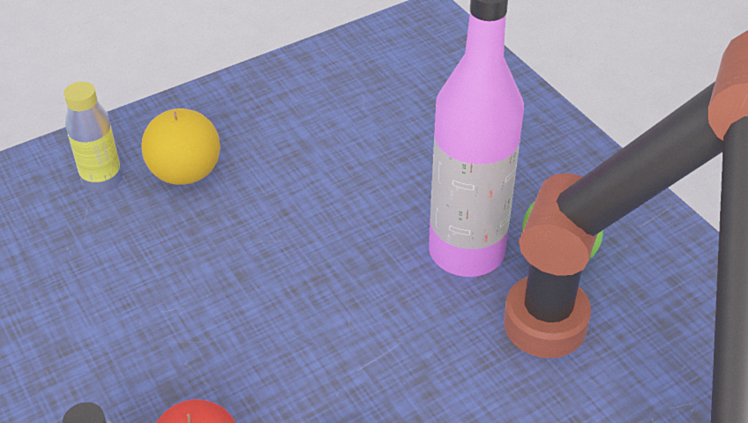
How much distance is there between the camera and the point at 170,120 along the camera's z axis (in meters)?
1.08

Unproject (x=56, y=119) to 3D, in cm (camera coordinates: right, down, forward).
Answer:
(-68.5, -19.9, 231.4)

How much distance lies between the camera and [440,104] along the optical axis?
920 mm

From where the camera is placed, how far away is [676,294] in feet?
3.35

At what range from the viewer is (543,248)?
0.88m

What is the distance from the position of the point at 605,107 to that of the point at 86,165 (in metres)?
1.49

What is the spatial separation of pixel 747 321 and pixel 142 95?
6.097 feet

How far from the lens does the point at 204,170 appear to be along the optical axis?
3.596 feet

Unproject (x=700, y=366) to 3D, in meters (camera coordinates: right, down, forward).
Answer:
(0.293, 0.139, 0.963)

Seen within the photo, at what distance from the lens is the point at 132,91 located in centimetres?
237.8

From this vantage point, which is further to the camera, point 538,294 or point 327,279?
point 327,279

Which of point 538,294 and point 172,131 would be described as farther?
point 172,131

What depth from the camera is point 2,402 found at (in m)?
0.94

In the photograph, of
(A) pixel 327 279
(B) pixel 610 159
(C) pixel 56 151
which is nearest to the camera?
(B) pixel 610 159

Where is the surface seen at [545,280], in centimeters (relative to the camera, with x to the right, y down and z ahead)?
(14.6, 5.9, 91.7)

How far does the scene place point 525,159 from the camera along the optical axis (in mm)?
1150

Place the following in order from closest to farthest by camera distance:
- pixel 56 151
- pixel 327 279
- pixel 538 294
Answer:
pixel 538 294, pixel 327 279, pixel 56 151

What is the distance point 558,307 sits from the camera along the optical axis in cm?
93.9

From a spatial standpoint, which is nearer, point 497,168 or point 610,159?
point 610,159

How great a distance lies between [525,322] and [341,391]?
6.84 inches

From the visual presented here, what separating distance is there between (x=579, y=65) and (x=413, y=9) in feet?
3.86

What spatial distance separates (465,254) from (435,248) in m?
0.04

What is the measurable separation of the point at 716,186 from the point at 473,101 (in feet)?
4.63
